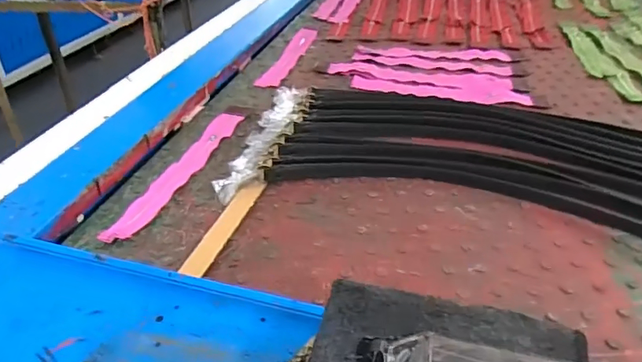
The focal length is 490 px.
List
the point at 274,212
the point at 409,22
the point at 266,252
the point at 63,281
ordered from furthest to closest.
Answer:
the point at 409,22
the point at 274,212
the point at 266,252
the point at 63,281

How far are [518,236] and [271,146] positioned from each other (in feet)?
0.96

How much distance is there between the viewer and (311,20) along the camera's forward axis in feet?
3.42

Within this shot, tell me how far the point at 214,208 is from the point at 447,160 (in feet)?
0.95

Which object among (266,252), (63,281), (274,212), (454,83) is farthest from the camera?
(454,83)

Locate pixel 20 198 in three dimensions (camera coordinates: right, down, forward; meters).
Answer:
(-0.301, 0.018, 0.492)

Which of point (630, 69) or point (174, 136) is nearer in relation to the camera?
point (174, 136)

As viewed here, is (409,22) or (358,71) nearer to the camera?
(358,71)

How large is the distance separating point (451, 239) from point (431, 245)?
0.02 metres

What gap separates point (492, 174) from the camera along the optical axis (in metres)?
0.59

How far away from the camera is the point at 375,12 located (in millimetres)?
1084

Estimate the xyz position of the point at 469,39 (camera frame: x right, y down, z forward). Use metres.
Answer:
(0.290, -0.276, 0.957)

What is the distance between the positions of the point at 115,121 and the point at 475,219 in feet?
1.49

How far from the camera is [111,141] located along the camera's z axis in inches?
23.29

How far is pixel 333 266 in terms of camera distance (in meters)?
0.46

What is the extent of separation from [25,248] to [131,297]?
0.11 m

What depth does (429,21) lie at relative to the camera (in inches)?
40.91

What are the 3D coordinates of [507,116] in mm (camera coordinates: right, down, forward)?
(260, -89, 682)

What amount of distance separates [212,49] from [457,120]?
458 mm

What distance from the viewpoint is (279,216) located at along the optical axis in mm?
517

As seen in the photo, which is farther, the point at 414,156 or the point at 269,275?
the point at 414,156

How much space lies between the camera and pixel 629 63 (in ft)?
2.81

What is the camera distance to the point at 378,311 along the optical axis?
0.30 metres
